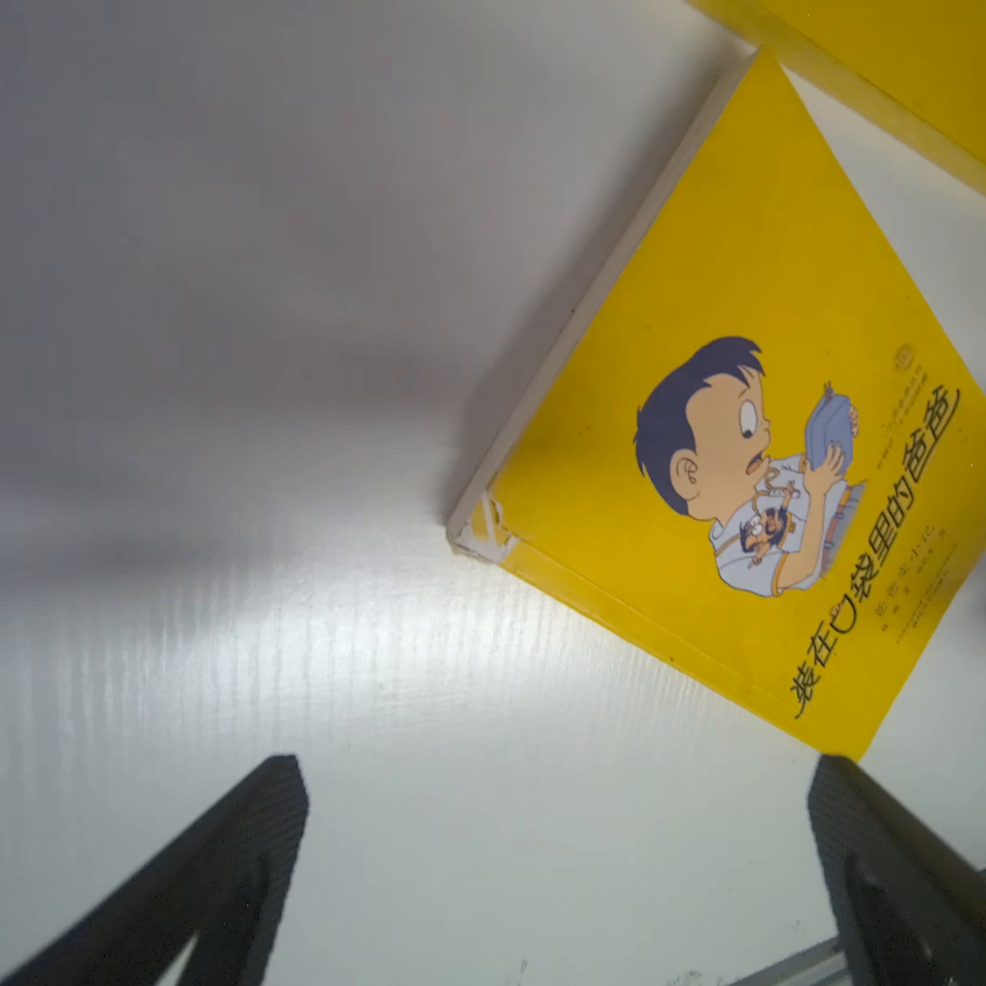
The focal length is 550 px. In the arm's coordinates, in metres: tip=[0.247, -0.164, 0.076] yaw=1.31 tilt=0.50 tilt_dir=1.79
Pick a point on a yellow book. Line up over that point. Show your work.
Yellow book: pixel (749, 477)
Spot straight below the gripper: (449, 615)
Offset right in the image ≈ 0.091 m
Offset up in the image ≈ 0.030 m
Image right, in the arm's axes = (cos(yaw), sin(yaw)) = (cos(1.31), sin(1.31)) = (0.258, 0.966)
Image up, in the arm's axes = (-sin(yaw), cos(yaw)) = (-0.966, 0.258)
Move = offset right × image right + offset up × image up = 0.091 × (0.258, 0.966) + 0.030 × (-0.966, 0.258) = (-0.006, 0.096) m
Goal = tip + move = (0.247, -0.164) + (-0.006, 0.096) = (0.241, -0.068) m
Distance to move = √((-0.006)² + 0.096²) = 0.096 m
Lined up to begin with (within 0.02 m)? 0.096 ≥ 0.02, so no
